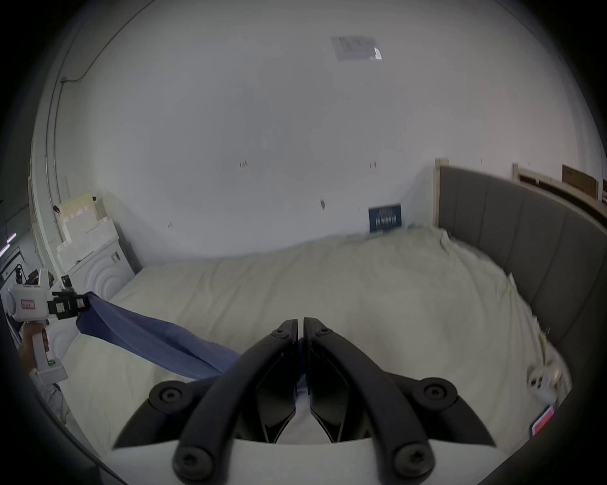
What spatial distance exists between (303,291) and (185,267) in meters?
0.829

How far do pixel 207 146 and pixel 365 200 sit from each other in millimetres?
865

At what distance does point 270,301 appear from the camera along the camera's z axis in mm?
568

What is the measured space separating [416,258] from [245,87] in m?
1.069

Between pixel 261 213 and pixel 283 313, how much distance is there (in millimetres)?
575

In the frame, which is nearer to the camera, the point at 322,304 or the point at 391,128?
the point at 322,304

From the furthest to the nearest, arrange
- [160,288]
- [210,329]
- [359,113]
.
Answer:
[160,288], [359,113], [210,329]

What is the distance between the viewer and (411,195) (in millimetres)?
826

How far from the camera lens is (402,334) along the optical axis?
34.6cm

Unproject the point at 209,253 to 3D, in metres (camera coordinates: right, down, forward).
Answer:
(-0.598, 0.070, 1.061)

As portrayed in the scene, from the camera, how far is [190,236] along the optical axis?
1020 mm

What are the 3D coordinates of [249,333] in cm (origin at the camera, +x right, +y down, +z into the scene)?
(-15.2, 25.5, 45.5)

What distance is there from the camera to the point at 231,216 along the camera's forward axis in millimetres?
945

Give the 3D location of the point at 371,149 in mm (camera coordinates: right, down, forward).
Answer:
(320, -441, 750)

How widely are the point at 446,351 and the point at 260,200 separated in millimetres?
937

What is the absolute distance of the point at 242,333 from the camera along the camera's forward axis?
1.507ft

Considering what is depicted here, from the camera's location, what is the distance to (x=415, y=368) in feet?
0.864

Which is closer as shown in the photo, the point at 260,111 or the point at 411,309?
the point at 411,309

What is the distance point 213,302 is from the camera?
0.615m

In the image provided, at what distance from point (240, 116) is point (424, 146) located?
3.033 ft

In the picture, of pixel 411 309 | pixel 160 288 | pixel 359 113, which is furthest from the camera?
pixel 160 288

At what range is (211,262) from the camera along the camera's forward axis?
0.964m
